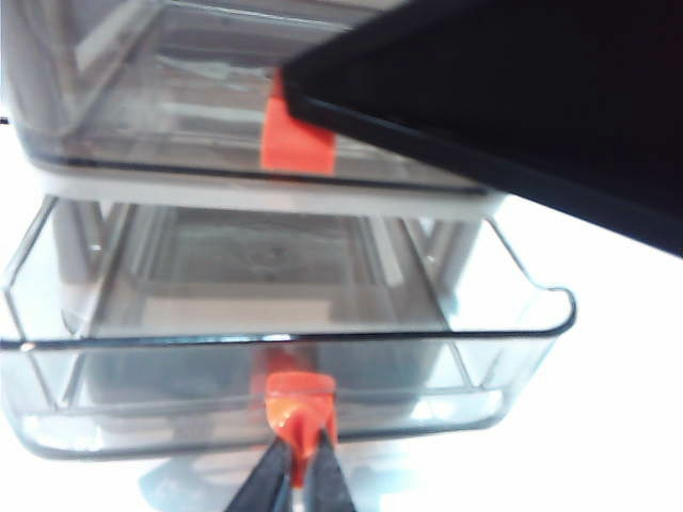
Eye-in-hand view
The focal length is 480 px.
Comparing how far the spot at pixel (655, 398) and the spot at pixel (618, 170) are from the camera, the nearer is the spot at pixel (618, 170).
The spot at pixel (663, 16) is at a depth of 6.3cm.
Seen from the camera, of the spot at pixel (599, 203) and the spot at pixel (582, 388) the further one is the spot at pixel (582, 388).
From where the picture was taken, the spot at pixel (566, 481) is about 18.6cm away.
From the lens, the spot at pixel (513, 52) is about 7.3cm away.
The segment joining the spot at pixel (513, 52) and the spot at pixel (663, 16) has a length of 1.9cm.
